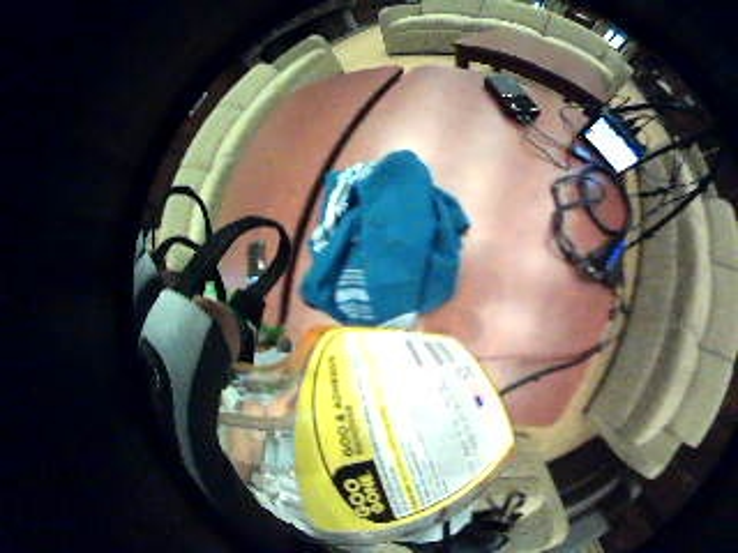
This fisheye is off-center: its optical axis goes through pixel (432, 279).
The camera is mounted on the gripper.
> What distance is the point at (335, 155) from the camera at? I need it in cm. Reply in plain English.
Relative to the camera, the point at (335, 155) sits at a depth of 27.3 cm.
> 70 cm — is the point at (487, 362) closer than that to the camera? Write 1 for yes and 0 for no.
1
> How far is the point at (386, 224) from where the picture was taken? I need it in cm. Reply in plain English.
From where the picture was taken, the point at (386, 224) is about 22.4 cm away.
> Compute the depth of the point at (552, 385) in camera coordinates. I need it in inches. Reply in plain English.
The depth of the point at (552, 385) is 10.7 in.
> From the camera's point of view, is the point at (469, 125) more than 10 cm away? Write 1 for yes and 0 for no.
1
